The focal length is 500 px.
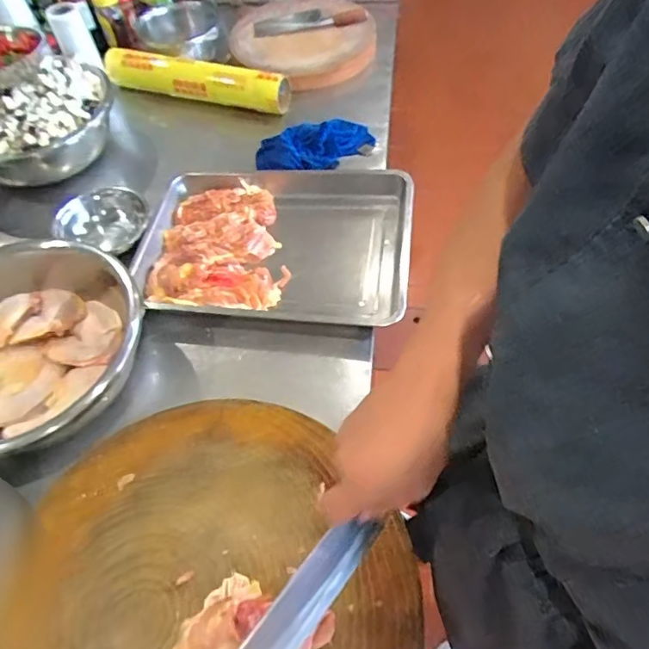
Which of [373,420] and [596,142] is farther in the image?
[373,420]

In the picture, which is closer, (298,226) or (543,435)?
(543,435)

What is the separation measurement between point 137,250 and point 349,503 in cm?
72.6

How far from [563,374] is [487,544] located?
0.22m

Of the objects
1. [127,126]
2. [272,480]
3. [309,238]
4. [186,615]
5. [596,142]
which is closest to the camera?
[596,142]

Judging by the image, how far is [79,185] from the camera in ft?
3.69

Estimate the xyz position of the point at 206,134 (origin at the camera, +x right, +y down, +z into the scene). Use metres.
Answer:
(-0.279, -0.448, 1.185)

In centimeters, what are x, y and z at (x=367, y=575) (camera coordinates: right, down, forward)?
(4.5, 26.6, 53.3)

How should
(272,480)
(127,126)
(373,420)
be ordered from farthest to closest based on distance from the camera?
(127,126) > (272,480) > (373,420)

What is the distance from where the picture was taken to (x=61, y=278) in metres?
0.88

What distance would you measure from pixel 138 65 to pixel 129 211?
1.421 ft

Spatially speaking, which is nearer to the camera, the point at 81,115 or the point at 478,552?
the point at 478,552

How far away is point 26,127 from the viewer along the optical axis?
3.212ft

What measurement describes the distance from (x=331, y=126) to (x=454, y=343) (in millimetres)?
819

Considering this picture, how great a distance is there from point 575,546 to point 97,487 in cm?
55.5

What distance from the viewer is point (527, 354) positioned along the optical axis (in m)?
0.27

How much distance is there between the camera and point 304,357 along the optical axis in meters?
0.81

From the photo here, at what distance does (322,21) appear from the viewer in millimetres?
1302

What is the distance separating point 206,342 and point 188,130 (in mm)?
587

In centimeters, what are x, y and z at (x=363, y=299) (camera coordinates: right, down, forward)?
(6.8, -4.3, 87.2)

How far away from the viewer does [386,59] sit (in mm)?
1277

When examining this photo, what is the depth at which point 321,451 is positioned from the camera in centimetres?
61.9

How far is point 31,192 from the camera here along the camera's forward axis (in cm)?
107.1
